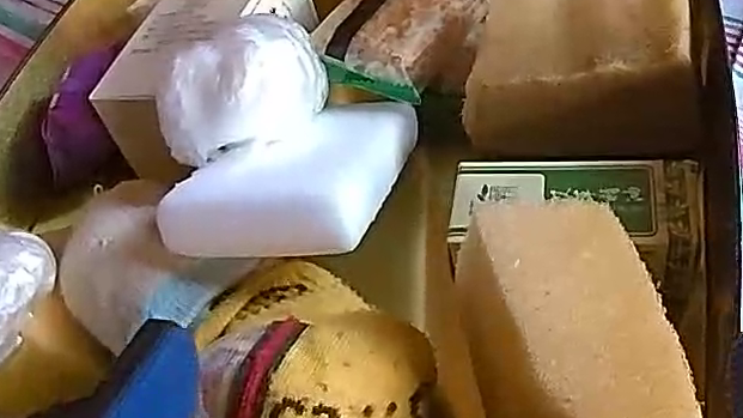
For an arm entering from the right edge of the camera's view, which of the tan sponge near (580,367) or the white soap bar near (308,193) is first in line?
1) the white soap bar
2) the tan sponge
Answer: 2)
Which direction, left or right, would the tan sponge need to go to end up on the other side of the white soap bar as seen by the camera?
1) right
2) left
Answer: 2)
